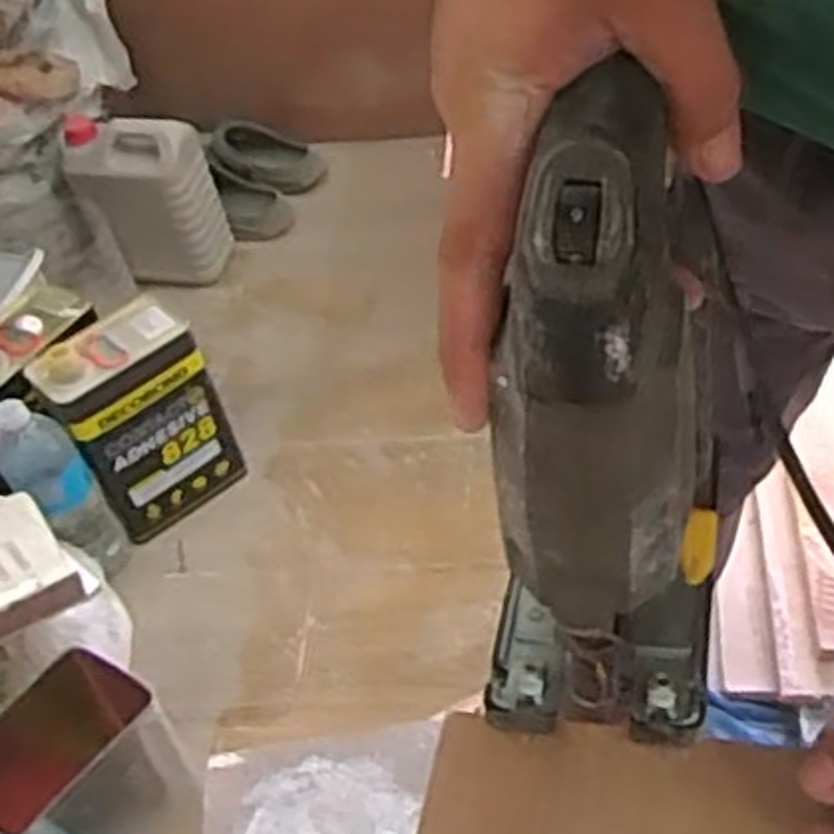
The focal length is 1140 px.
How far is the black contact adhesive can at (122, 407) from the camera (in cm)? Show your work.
Opposite edges: (87, 326), (206, 504)
Physical span ≈ 25.0 cm
Span in pixels = sqrt((206 - 87)^2 + (504 - 326)^2) = 214 px
Depth = focal length * physical span / span in pixels = 1140 * 25.0 / 214 = 133.2 cm
